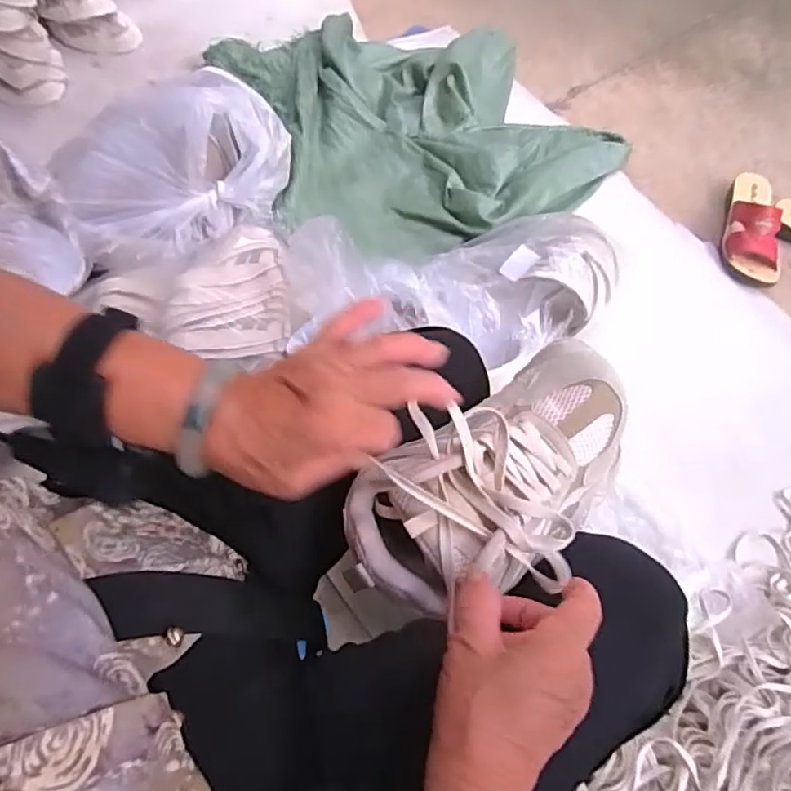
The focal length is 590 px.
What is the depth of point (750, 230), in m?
0.97
